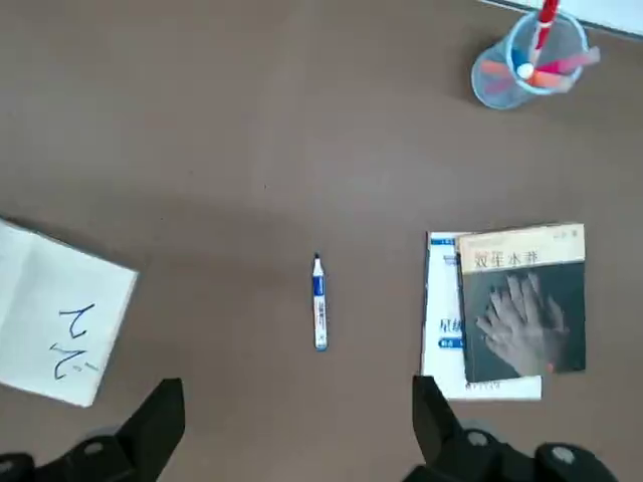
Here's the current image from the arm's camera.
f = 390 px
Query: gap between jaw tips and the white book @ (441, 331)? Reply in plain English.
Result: roughly 43.2 cm
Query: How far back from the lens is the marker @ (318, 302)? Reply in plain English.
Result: About 53.7 cm from the camera.
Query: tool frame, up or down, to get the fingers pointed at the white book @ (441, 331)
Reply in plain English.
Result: To aim directly at the white book @ (441, 331), the end effector must shift, in its own frame, down.
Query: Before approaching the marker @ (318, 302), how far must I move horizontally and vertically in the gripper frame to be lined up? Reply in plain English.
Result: To line the gripper up with the marker @ (318, 302) in its own frame, it should move 0.2 cm to the right and 7.2 cm down.
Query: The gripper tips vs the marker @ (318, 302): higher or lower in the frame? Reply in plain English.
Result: The gripper tips are lower in the frame.
